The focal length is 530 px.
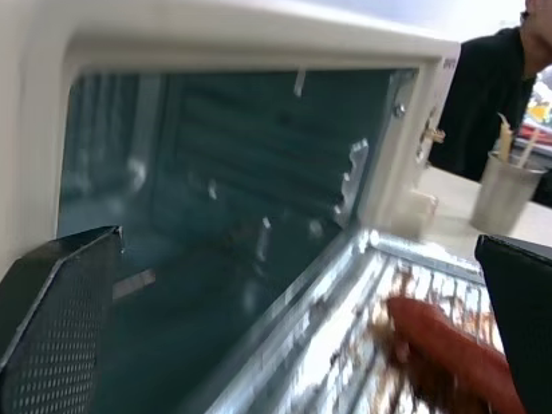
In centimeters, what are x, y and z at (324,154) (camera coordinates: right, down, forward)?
(3.6, -3.9, 39.5)

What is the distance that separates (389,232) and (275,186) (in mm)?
93

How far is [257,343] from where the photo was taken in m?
0.24

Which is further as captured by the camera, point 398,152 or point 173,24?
point 398,152

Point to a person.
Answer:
(517, 64)

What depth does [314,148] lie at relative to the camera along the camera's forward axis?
15.64 inches

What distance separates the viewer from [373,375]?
0.24 metres

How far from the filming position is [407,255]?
37.3 cm

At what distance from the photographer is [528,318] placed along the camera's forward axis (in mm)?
85

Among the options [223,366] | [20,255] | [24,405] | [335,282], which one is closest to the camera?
[24,405]

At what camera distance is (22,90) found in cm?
8.9

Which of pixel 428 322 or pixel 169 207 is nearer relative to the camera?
pixel 428 322

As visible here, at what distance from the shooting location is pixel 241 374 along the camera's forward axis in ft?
0.71

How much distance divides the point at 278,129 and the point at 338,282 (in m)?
0.14

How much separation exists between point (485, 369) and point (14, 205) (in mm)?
218

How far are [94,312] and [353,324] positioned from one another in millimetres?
213

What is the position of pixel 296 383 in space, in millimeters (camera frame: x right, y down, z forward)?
(9, 76, 226)

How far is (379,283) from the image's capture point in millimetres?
334
